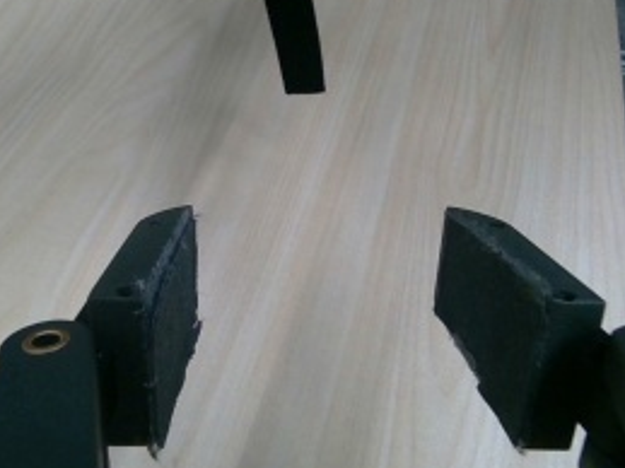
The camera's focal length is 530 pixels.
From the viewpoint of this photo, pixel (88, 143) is 257 mm away.
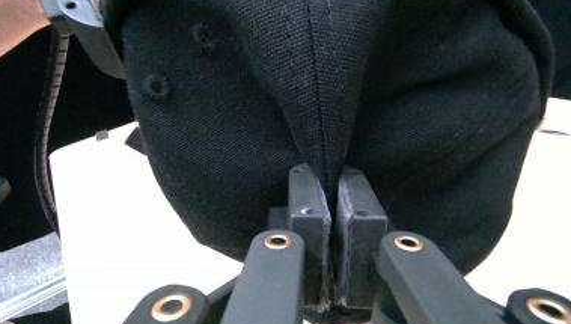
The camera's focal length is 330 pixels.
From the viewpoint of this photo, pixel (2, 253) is 1370 mm away.
